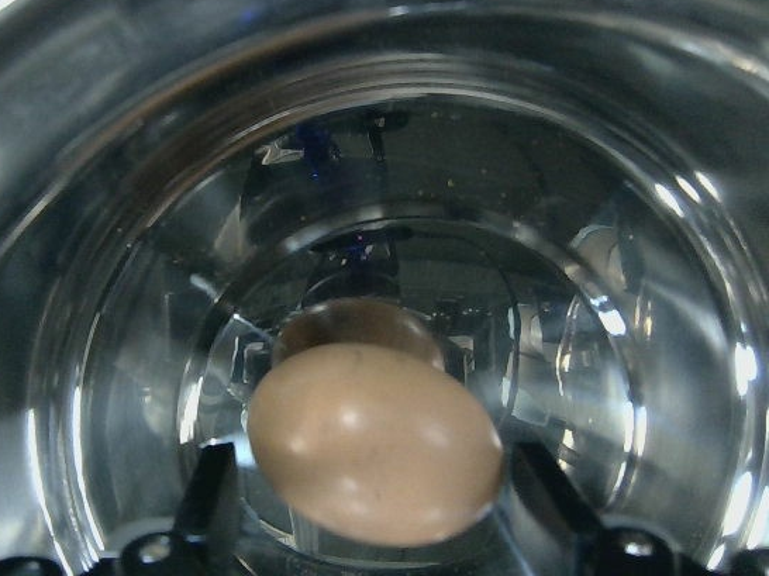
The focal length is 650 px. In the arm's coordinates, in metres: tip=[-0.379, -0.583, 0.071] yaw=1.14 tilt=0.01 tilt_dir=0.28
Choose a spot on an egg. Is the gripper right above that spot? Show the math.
Egg: pixel (375, 442)
Where the gripper would land: (372, 474)
Gap right in the image ≈ -0.002 m
Gap up in the image ≈ 0.020 m
Image right, in the arm's axes = (cos(yaw), sin(yaw)) = (cos(1.14), sin(1.14)) = (0.418, 0.909)
Image up, in the arm's axes = (-sin(yaw), cos(yaw)) = (-0.909, 0.418)
Move = gap right · image right + gap up · image up = -0.002 · (0.418, 0.909) + 0.020 · (-0.909, 0.418) = (-0.019, 0.007) m
Target = tip + move = (-0.379, -0.583) + (-0.019, 0.007) = (-0.398, -0.576) m
Length of the move = √((-0.019)² + 0.007²) = 0.02025 m
Lined up (within 0.02 m)? 0.02025 ≥ 0.02, so no
